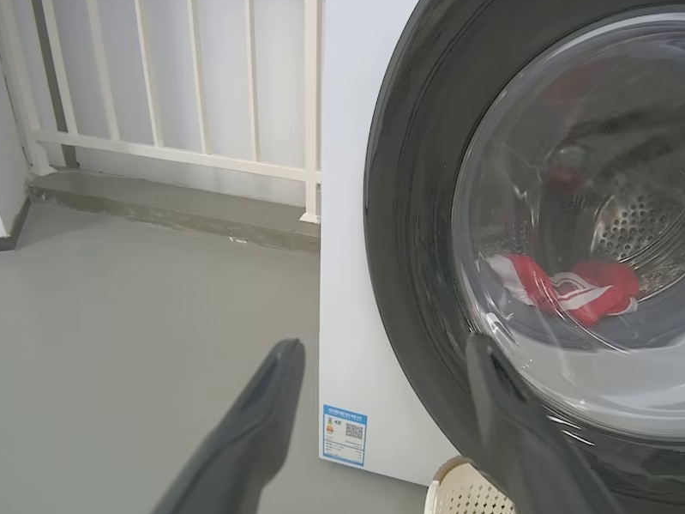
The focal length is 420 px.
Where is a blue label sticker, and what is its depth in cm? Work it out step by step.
Pixel: (343, 422)
Edge pixels: (322, 434), (365, 437)
Size in pixels = √((365 − 322)² + (437 − 434)²) = 43 px
True size ≈ 5.6 cm
Distance = focal length × true size ÷ size in pixels = 420 × 5.6 ÷ 43 = 54.7 cm
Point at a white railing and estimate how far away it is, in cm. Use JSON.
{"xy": [39, 136], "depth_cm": 117.8}
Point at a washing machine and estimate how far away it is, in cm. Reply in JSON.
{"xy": [636, 160], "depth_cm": 38.1}
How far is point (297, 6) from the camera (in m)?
0.90
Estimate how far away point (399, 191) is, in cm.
35.8
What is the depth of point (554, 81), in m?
0.34
